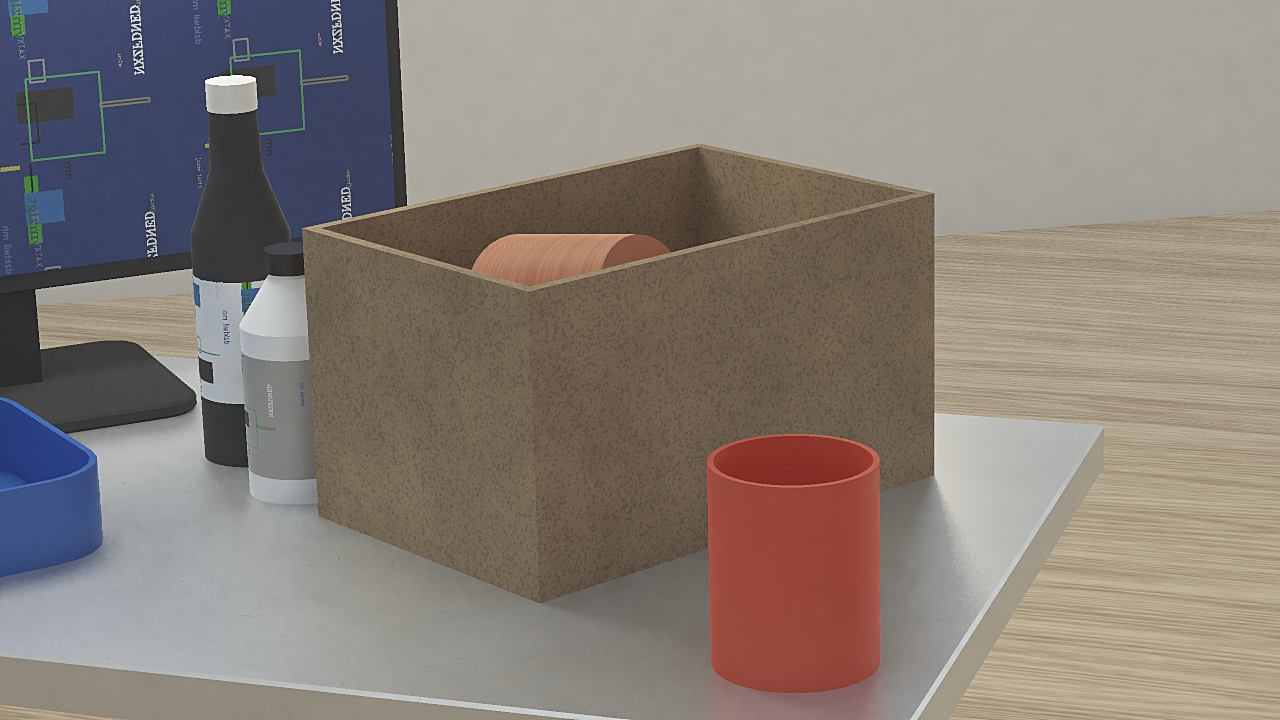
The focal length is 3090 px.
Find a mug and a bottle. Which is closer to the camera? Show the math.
Mug: at (794, 562), depth ≈ 147.9 cm
Bottle: at (230, 258), depth ≈ 182.5 cm
Compare the depths: 147.9 < 182.5
Answer: mug
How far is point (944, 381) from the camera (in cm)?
413.9
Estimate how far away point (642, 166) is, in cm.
187.4
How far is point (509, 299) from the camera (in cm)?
159.1
